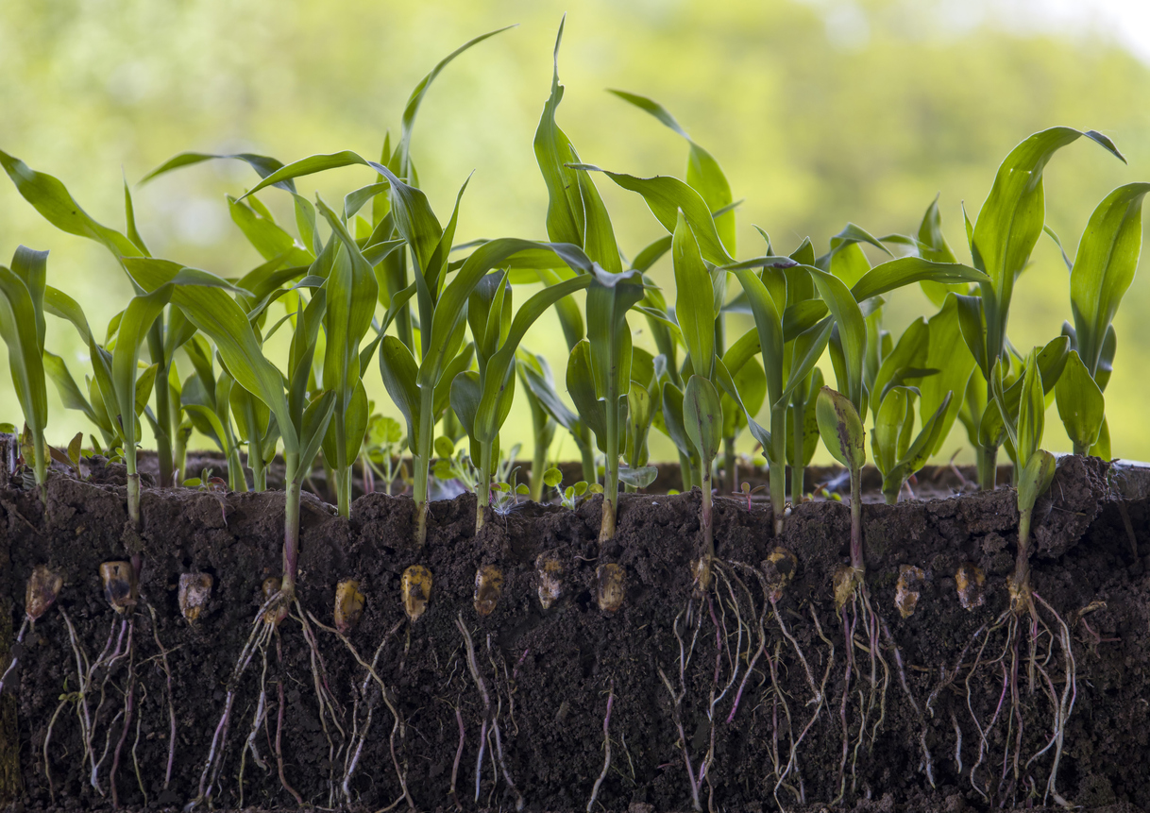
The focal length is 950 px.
**Question:** Exceeds 0.06m in width: the corn seedling @ (x=1007, y=262)? (Y/N)
**Answer:** N.

**Question:** how wide would u say the root @ (x=170, y=702) is
**Answer:** 0.001m.

**Question:** Along whichever side is longest, how long is the green stem @ (x=423, y=461)?
**Answer:** 0.039m.

**Question:** How much length does the root @ (x=170, y=702) have?
**Answer:** 0.042m.

